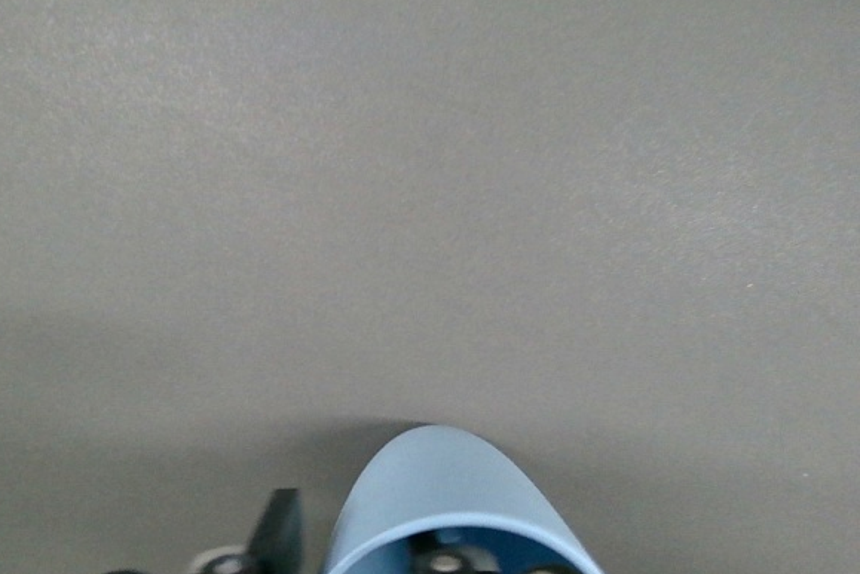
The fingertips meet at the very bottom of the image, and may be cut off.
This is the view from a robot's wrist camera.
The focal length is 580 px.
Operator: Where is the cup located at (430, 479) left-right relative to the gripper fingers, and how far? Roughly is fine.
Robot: right 2 centimetres
